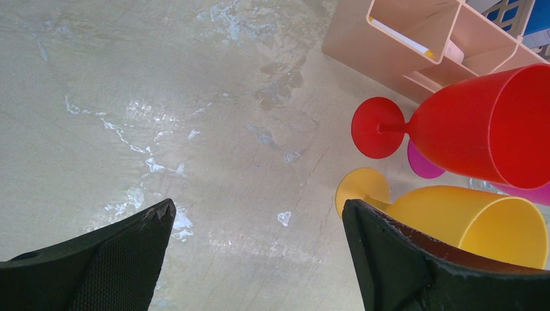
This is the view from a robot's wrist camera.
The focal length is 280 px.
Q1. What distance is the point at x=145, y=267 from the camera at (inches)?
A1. 4.5 inches

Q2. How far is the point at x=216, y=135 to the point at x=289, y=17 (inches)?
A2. 5.8 inches

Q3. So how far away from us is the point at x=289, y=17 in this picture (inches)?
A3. 11.7 inches

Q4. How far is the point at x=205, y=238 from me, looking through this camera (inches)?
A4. 11.5 inches

